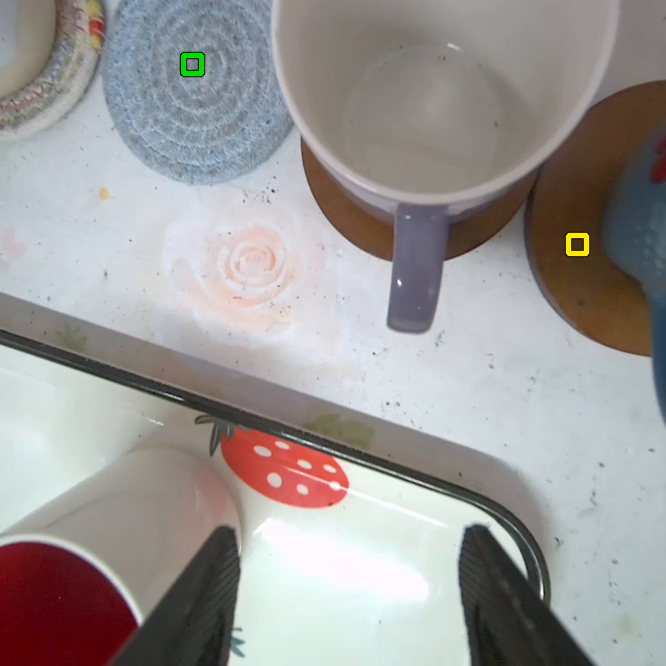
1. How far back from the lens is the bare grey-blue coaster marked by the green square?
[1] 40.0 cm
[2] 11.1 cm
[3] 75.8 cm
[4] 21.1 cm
[4]
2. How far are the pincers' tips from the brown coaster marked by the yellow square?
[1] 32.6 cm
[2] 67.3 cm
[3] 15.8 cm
[3]
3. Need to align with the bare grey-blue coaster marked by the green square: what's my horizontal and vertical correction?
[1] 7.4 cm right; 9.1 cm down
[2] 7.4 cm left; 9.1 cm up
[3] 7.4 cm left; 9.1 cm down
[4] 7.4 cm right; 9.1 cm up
[2]
